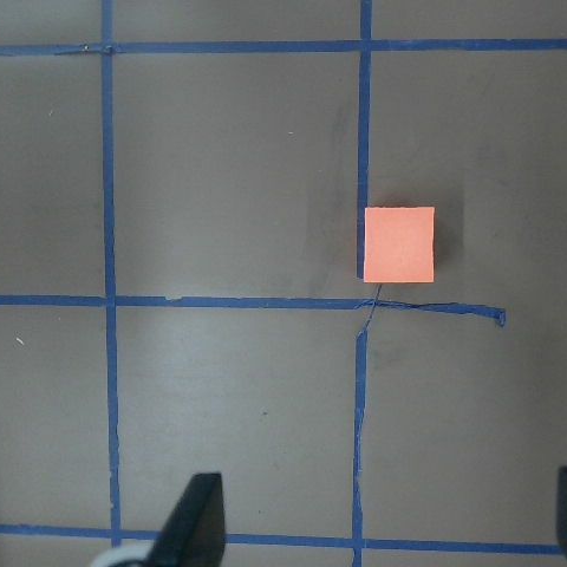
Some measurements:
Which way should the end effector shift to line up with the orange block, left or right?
That's right.

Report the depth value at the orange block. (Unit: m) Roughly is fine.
It's roughly 0.46 metres from the lens.

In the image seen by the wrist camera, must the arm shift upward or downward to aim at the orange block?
Move up in the image.

